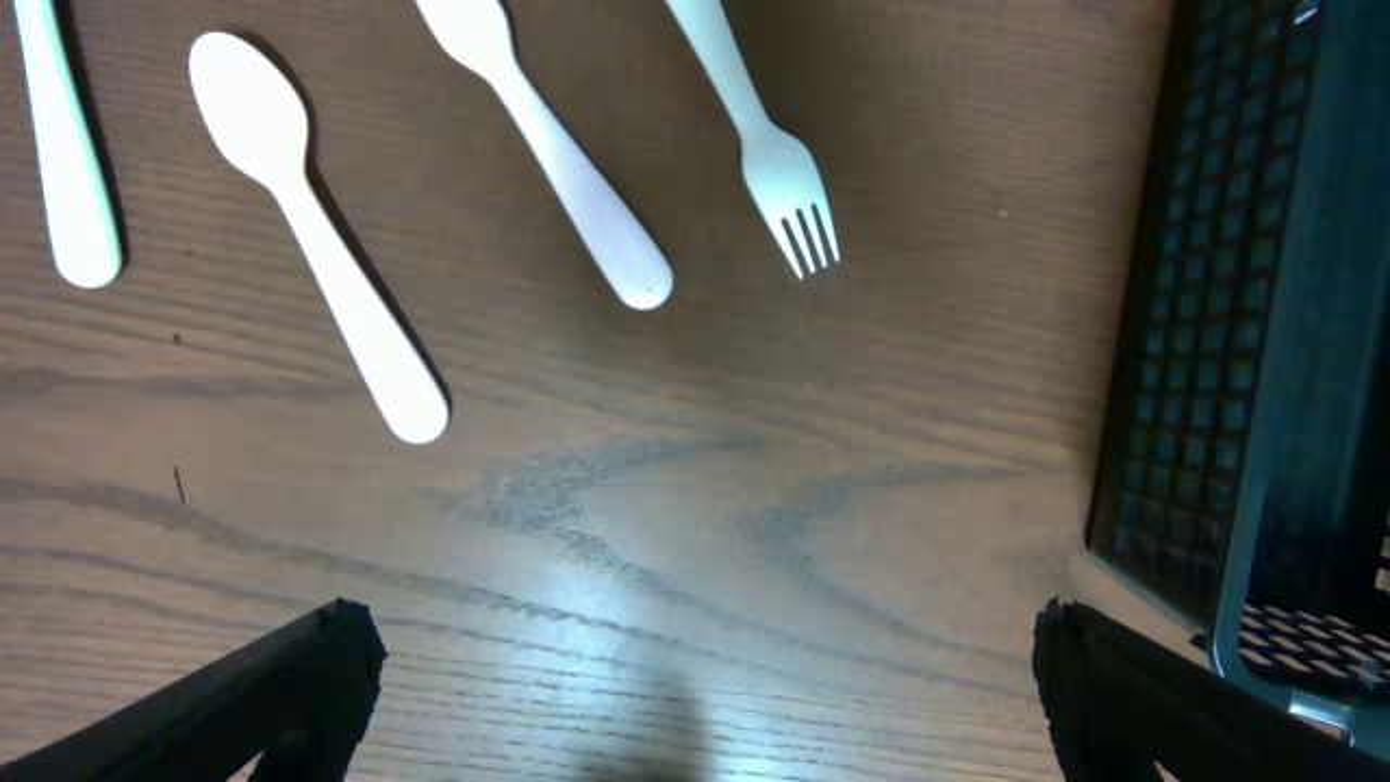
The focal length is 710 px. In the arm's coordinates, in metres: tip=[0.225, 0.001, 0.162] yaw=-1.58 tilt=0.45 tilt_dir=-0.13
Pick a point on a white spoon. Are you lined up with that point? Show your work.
White spoon: pixel (244, 90)
Where the gripper would land: (670, 477)
Gap right in the image: about -0.157 m
Gap up in the image: about 0.141 m
Image right, in the arm's axes = (cos(yaw), sin(yaw)) = (cos(-1.58), sin(-1.58)) = (-0.009, -1.000)
Image up, in the arm's axes = (-sin(yaw), cos(yaw)) = (1.000, -0.009)
Move = gap right * image right + gap up * image up = -0.157 * (-0.009, -1.000) + 0.141 * (1.000, -0.009) = (0.142, 0.156) m
New position = tip + move = (0.225, 0.001) + (0.142, 0.156) = (0.367, 0.157) m
Length of the move = sqrt(0.142^2 + 0.156^2) = 0.211 m
Lined up (within 0.02 m)? 0.211 >= 0.02, so no
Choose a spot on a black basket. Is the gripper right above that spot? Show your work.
Black basket: pixel (1243, 481)
Where the gripper would land: (670, 477)
Gap right in the image: about 0.158 m
Gap up in the image: about 0.010 m
Image right, in the arm's axes = (cos(yaw), sin(yaw)) = (cos(-1.58), sin(-1.58)) = (-0.009, -1.000)
Image up, in the arm's axes = (-sin(yaw), cos(yaw)) = (1.000, -0.009)
Move = gap right * image right + gap up * image up = 0.158 * (-0.009, -1.000) + 0.010 * (1.000, -0.009) = (0.009, -0.158) m
New position = tip + move = (0.225, 0.001) + (0.009, -0.158) = (0.234, -0.157) m
Length of the move = sqrt(0.009^2 + (-0.158)^2) = 0.158 m
Lined up (within 0.02 m)? 0.158 >= 0.02, so no
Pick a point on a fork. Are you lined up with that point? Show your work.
Fork: pixel (785, 183)
Where the gripper would land: (670, 477)
Gap right in the image: about 0.040 m
Gap up in the image: about 0.110 m
Image right, in the arm's axes = (cos(yaw), sin(yaw)) = (cos(-1.58), sin(-1.58)) = (-0.009, -1.000)
Image up, in the arm's axes = (-sin(yaw), cos(yaw)) = (1.000, -0.009)
Move = gap right * image right + gap up * image up = 0.040 * (-0.009, -1.000) + 0.110 * (1.000, -0.009) = (0.110, -0.041) m
New position = tip + move = (0.225, 0.001) + (0.110, -0.041) = (0.335, -0.040) m
Length of the move = sqrt(0.110^2 + (-0.041)^2) = 0.117 m
Lined up (within 0.02 m)? 0.117 >= 0.02, so no
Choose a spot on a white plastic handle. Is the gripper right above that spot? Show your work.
White plastic handle: pixel (83, 237)
Where the gripper would land: (670, 477)
Gap right in the image: about -0.214 m
Gap up in the image: about 0.086 m
Image right, in the arm's axes = (cos(yaw), sin(yaw)) = (cos(-1.58), sin(-1.58)) = (-0.009, -1.000)
Image up, in the arm's axes = (-sin(yaw), cos(yaw)) = (1.000, -0.009)
Move = gap right * image right + gap up * image up = -0.214 * (-0.009, -1.000) + 0.086 * (1.000, -0.009) = (0.088, 0.213) m
New position = tip + move = (0.225, 0.001) + (0.088, 0.213) = (0.313, 0.214) m
Length of the move = sqrt(0.088^2 + 0.213^2) = 0.230 m
Lined up (within 0.02 m)? 0.230 >= 0.02, so no
